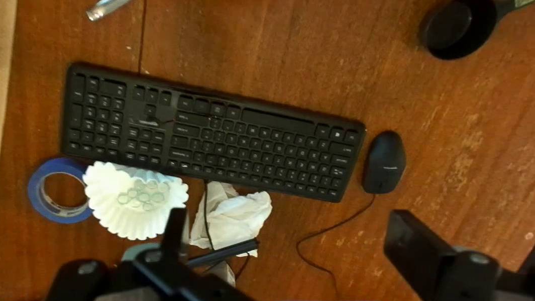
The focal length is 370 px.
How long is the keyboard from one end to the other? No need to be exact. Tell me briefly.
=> I'd guess 18 inches.
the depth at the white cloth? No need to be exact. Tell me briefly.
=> I'd estimate 24 inches.
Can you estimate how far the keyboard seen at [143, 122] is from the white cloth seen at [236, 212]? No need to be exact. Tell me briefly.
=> About 8 inches, straight-line.
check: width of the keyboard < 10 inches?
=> yes
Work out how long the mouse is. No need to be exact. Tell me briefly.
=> Around 4 inches long.
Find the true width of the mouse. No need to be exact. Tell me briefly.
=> Around 2 inches across.
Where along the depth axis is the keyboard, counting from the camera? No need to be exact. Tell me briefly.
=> That's 21 inches.
